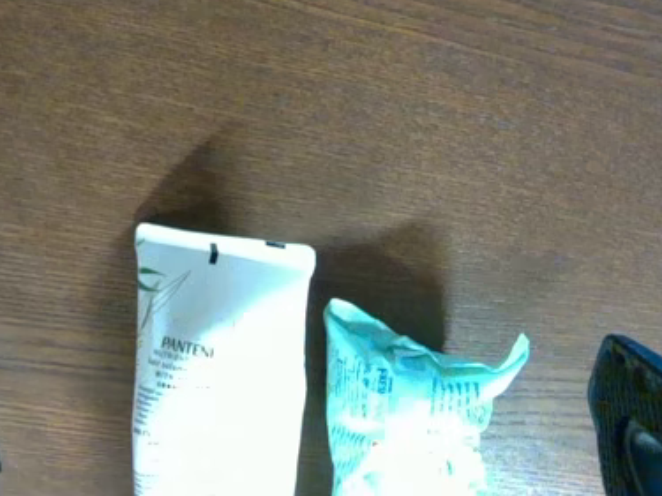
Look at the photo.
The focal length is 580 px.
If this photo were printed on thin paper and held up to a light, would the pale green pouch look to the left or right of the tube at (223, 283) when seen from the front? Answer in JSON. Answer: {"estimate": "right"}
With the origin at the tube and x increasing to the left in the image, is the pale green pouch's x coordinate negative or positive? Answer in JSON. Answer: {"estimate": "negative"}
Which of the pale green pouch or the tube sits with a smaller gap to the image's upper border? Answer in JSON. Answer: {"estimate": "the tube"}
